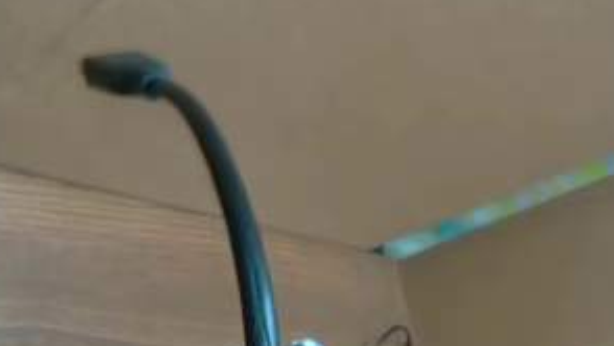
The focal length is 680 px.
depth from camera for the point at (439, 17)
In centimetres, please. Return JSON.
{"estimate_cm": 57.5}
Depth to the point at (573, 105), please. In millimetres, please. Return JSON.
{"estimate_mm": 769}
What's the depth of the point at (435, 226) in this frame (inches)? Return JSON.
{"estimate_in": 41.3}
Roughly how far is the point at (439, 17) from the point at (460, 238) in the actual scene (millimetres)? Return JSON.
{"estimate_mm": 578}
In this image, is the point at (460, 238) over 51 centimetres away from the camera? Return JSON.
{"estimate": true}
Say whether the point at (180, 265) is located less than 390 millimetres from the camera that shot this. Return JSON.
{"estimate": false}
